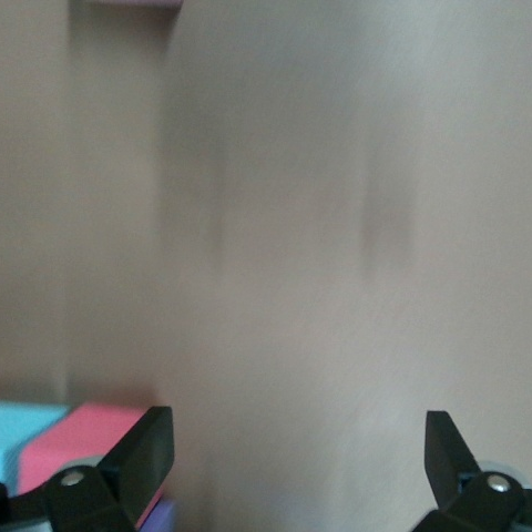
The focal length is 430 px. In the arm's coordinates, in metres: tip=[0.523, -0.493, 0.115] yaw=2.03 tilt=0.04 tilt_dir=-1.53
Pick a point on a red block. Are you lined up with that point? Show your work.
Red block: at (79, 448)
Spot straight below the gripper: (318, 351)
Error right in the image ≈ -0.138 m
Error up in the image ≈ -0.044 m
Image right, in the arm's axes = (cos(yaw), sin(yaw)) = (cos(2.03), sin(2.03)) = (-0.443, 0.896)
Image up, in the arm's axes = (-sin(yaw), cos(yaw)) = (-0.896, -0.443)
Move = error right * image right + error up * image up = -0.138 * (-0.443, 0.896) + (-0.044) * (-0.896, -0.443) = (0.101, -0.104) m
Goal = tip + move = (0.523, -0.493) + (0.101, -0.104) = (0.624, -0.597) m
Length of the move = sqrt(0.101^2 + (-0.104)^2) = 0.145 m
Lined up (within 0.02 m)? 0.145 >= 0.02, so no
